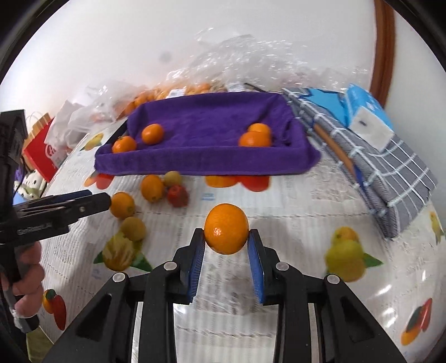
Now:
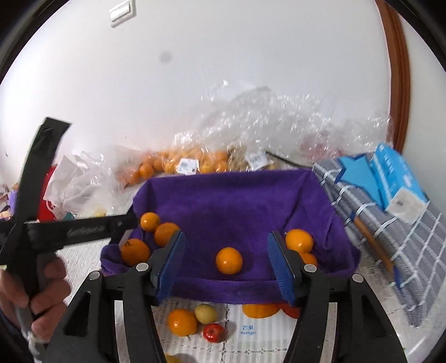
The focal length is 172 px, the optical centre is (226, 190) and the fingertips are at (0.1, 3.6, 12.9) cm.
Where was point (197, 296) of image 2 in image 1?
[169, 167]
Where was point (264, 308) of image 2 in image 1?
[224, 179]
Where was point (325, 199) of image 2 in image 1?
[287, 108]
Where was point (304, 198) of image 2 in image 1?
[271, 111]
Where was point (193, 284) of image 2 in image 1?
[166, 156]
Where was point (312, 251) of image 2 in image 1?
[270, 138]
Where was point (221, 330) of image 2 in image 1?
[183, 191]
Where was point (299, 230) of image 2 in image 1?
[260, 124]
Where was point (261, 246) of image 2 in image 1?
[228, 136]
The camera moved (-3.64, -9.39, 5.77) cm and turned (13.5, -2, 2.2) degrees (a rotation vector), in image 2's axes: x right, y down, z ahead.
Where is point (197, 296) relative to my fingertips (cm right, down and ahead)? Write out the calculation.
Same point in image 1: (169, 167)
Lens distortion: too large to triangulate
Depth ≈ 16.5 cm
Right of the camera ≈ -3.2 cm
Down from the camera ≈ 11.9 cm
Offset = (right, down, depth) − fingertips = (-3.2, 11.9, 16.5) − (0.1, 3.6, 12.9) = (-3.3, 8.3, 3.6) cm
Is that point where the fingertips would close? no
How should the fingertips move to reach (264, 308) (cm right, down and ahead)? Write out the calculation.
Same point in image 1: (224, 179)
Lens distortion: too large to triangulate
Depth ≈ 15.6 cm
Right of the camera ≈ 4.3 cm
Down from the camera ≈ 13.2 cm
Offset = (right, down, depth) − fingertips = (4.3, 13.2, 15.6) − (0.1, 3.6, 12.9) = (4.2, 9.6, 2.7) cm
Is that point where the fingertips would close? no
